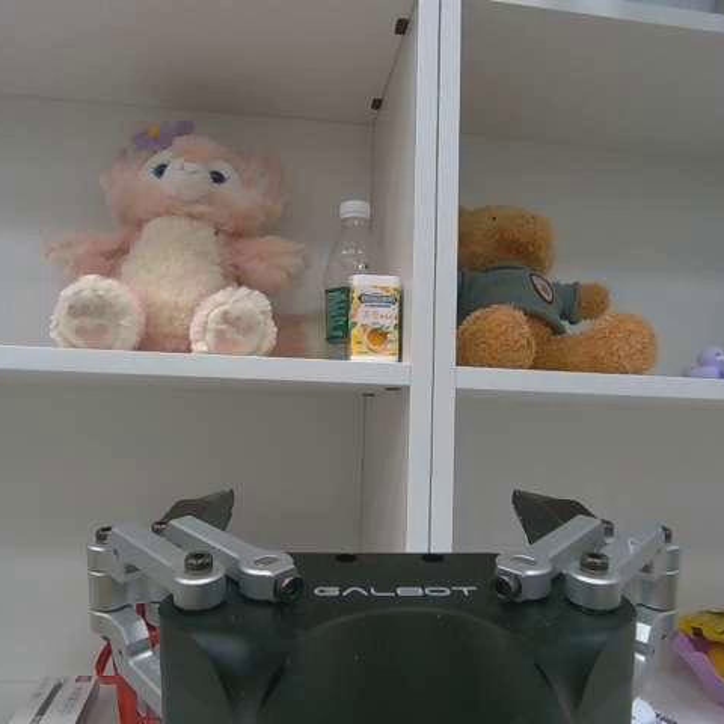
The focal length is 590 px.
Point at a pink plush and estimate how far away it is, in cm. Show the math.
Pixel: (180, 282)
Edges: (72, 235), (299, 245)
Size in the image = √((299 - 72)² + (245 - 235)²) = 227 px
Real size ≈ 21.9 cm
Distance from the camera = focal length · real size / size in the image = 590 · 21.9 / 227 = 56.9 cm
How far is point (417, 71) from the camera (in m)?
0.506
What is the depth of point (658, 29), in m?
0.548
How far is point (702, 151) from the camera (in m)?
0.782
